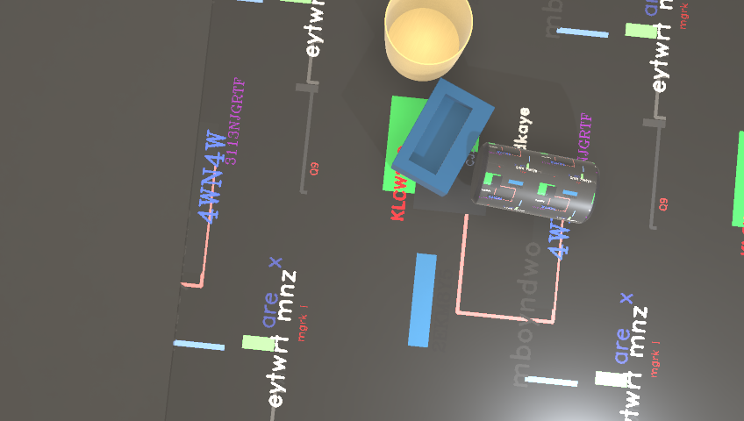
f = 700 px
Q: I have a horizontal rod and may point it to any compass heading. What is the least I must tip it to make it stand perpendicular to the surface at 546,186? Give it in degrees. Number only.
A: 81
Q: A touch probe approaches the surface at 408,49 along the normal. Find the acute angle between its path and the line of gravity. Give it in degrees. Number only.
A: 0
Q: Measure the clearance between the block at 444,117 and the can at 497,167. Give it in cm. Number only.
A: 0.8
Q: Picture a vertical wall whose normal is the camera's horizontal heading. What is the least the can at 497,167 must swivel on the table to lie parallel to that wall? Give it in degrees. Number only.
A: 11
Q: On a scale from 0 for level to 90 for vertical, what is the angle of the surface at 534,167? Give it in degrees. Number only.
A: 23
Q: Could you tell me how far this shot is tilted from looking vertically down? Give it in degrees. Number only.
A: 3
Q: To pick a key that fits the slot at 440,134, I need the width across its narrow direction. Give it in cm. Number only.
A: 3.3
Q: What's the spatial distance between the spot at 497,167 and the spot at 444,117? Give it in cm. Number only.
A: 8.1
